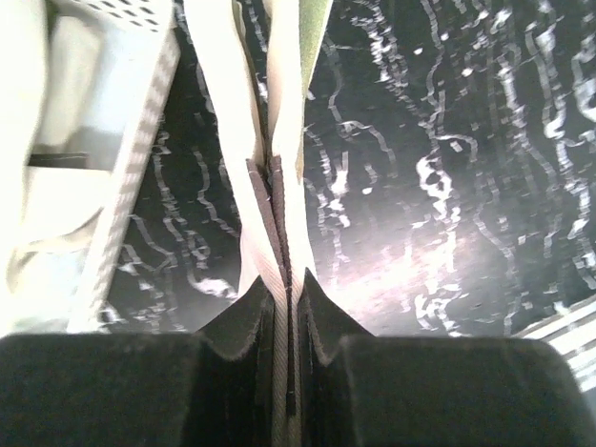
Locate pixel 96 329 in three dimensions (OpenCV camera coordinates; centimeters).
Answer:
(-17.0, 8.9, 30.9)

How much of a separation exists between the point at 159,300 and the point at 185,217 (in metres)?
0.07

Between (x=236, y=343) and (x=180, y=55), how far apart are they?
0.28 m

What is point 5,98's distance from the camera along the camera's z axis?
23.7 cm

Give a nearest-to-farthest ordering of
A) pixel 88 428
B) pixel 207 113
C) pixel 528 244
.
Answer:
1. pixel 88 428
2. pixel 207 113
3. pixel 528 244

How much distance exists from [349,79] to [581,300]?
1.064 ft

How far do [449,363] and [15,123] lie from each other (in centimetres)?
29.5

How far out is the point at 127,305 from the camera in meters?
0.31

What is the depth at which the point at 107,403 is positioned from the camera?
0.098ft

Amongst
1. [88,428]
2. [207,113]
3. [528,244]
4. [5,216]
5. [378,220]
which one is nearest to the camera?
[88,428]

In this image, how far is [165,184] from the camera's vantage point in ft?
0.99

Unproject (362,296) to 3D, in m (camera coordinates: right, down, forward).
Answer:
(0.059, 0.067, 0.344)

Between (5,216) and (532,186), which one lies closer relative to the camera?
(5,216)

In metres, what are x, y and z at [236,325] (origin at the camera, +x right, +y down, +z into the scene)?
(-0.014, 0.023, 0.085)

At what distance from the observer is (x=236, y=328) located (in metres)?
0.08

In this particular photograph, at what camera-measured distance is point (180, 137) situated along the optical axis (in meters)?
0.30

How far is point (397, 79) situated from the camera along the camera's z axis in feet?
1.06

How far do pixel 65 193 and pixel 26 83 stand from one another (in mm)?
75

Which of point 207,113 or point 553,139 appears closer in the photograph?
point 207,113

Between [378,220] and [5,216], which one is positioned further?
[378,220]

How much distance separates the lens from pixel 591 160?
363mm

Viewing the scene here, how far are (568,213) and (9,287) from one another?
0.48m

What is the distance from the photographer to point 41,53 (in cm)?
23.9
